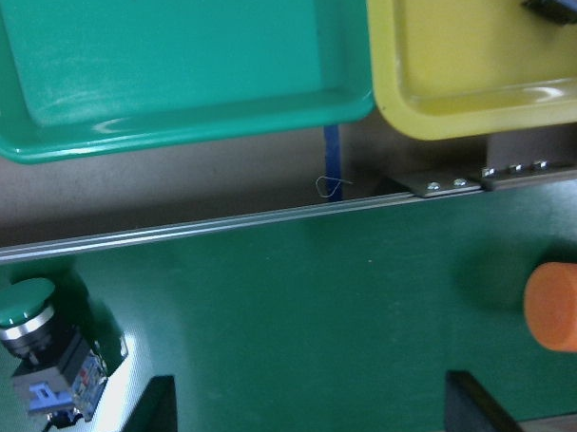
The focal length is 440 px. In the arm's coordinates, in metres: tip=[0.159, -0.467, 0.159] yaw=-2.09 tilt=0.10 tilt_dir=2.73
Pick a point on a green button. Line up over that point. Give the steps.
Green button: at (13, 305)
Where the gripper would land: (294, 293)
Offset right in the picture ≈ -0.146 m
Offset up in the picture ≈ 0.004 m
Picture right, in the arm's axes = (cos(yaw), sin(yaw)) = (cos(-2.09), sin(-2.09)) = (-0.496, -0.868)
Picture up, in the arm's axes = (-sin(yaw), cos(yaw)) = (0.868, -0.496)
Move = offset right × picture right + offset up × picture up = -0.146 × (-0.496, -0.868) + 0.004 × (0.868, -0.496) = (0.076, 0.125) m
Goal = tip + move = (0.159, -0.467) + (0.076, 0.125) = (0.235, -0.342) m
Distance to move = √(0.076² + 0.125²) = 0.146 m
Lined up to begin with (within 0.02 m)? 0.146 ≥ 0.02, so no
